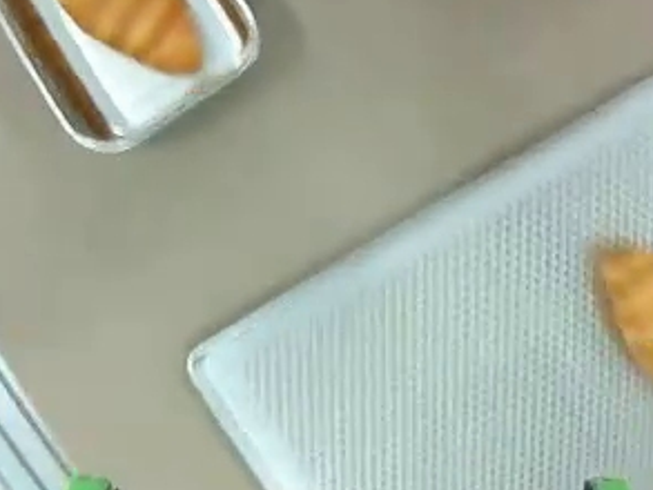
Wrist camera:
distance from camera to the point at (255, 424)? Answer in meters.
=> ~0.531 metres.
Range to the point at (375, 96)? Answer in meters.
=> ~0.514 metres.
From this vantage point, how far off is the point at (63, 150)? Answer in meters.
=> ~0.510 metres.
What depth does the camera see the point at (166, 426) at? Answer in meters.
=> ~0.530 metres.
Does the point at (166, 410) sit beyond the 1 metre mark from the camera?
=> No.
